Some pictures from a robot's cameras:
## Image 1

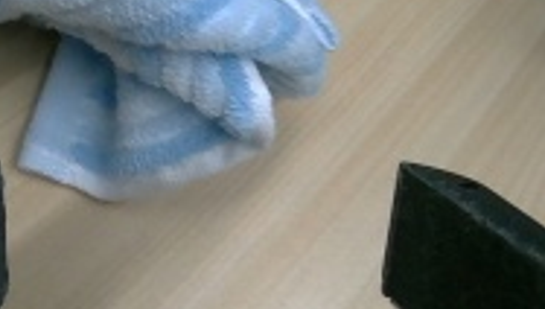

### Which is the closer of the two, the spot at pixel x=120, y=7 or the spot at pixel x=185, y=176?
The spot at pixel x=120, y=7

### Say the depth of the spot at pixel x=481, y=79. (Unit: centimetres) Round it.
27 cm

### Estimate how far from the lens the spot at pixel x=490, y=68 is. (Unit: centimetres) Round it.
28 cm

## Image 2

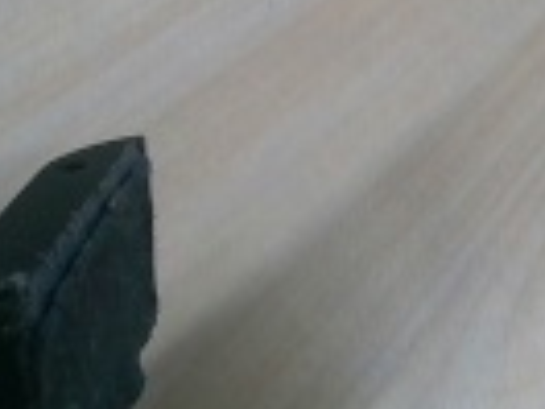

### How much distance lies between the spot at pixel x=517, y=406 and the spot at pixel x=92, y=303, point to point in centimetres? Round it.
9 cm

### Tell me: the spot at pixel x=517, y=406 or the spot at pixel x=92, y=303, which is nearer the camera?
The spot at pixel x=92, y=303

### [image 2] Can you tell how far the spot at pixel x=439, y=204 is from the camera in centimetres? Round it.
15 cm

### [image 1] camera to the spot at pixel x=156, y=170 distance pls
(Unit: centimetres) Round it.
16 cm

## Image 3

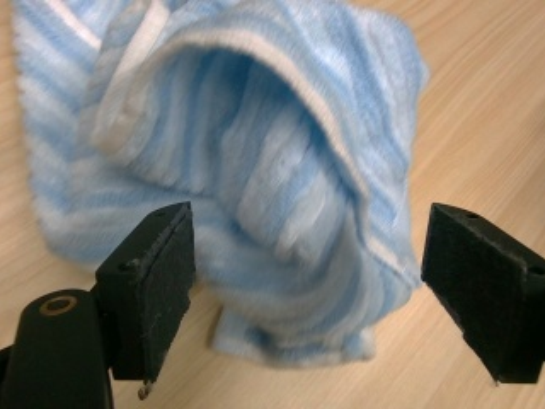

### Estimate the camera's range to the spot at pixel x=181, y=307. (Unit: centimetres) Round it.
9 cm

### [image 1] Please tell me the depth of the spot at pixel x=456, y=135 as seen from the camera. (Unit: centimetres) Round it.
25 cm

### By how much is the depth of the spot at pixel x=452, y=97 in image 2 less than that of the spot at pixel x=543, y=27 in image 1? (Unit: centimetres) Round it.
15 cm

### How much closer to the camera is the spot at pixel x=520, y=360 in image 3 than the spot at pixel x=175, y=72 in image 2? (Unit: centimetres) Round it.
7 cm

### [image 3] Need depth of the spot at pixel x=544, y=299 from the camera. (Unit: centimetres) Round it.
7 cm

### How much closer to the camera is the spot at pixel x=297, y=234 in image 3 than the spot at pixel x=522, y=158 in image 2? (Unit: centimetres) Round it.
4 cm

